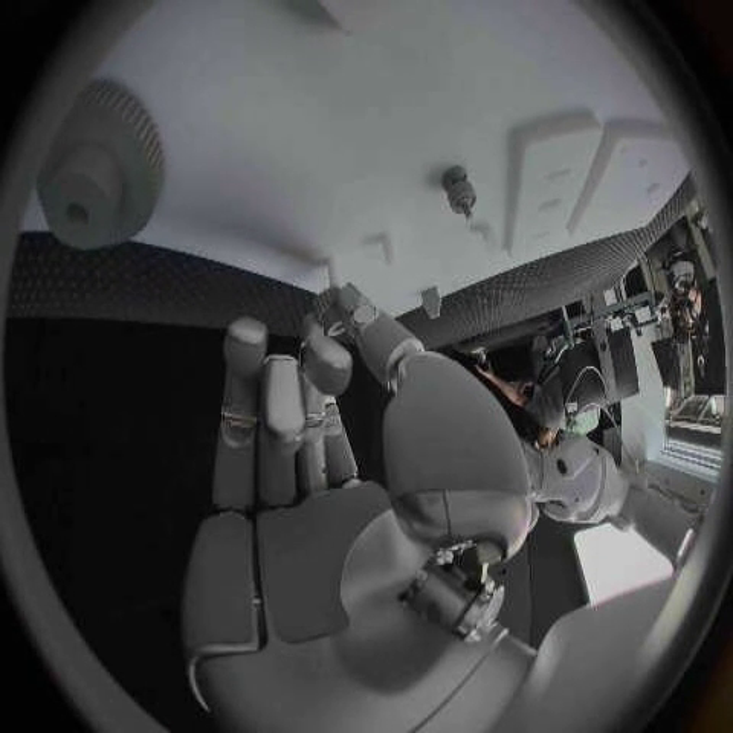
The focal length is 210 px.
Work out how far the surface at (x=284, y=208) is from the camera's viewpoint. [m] 0.088 metres.
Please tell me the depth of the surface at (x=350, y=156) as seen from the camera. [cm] 7.0 centimetres.
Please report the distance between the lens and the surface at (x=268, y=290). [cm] 15.7 centimetres.
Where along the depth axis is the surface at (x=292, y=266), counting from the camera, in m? 0.134 metres.
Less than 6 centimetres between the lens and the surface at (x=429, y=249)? No.
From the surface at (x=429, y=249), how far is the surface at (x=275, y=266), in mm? 115 millimetres.
